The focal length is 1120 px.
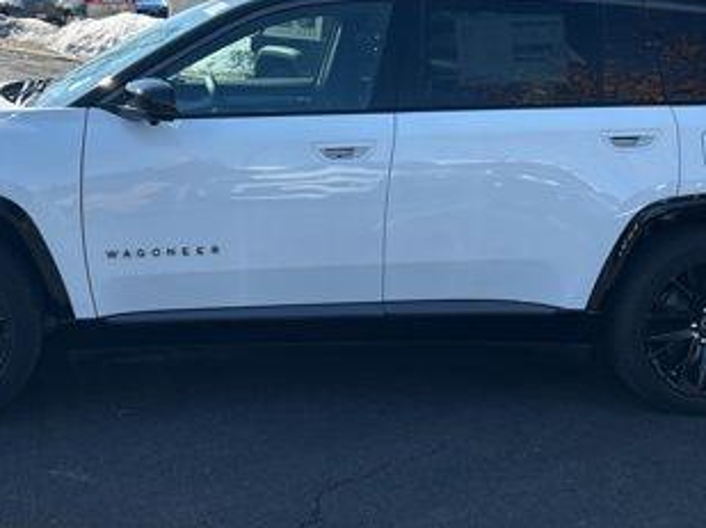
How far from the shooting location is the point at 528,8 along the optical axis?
4.49 metres

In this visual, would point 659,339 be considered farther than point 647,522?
Yes

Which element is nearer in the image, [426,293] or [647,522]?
[647,522]

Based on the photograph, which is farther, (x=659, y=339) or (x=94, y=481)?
(x=659, y=339)

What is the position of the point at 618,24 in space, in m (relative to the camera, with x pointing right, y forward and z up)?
(1.08, 4.53, 0.98)

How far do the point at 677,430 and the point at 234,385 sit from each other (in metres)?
1.83

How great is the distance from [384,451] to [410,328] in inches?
20.3

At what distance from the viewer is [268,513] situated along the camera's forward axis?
3692mm

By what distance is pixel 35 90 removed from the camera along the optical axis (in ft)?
15.5

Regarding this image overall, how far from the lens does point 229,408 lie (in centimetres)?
454

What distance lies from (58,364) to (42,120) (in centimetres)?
132

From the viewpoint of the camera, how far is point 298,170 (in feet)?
13.6

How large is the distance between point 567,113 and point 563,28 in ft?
1.22

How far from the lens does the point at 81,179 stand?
406 cm

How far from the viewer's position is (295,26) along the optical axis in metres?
4.33

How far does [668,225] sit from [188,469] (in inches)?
84.2

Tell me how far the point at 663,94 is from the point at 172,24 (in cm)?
203

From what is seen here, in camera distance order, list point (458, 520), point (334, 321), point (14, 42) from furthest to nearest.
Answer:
point (14, 42)
point (334, 321)
point (458, 520)

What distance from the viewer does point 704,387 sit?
4.65 m

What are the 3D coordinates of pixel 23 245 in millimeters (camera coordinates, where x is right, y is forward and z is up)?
(-1247, 4196, 70)

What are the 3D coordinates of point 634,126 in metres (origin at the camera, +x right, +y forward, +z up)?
(1.11, 4.41, 0.54)

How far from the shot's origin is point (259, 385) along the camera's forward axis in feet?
15.8

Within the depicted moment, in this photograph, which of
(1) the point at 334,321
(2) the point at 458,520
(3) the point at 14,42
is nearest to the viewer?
(2) the point at 458,520
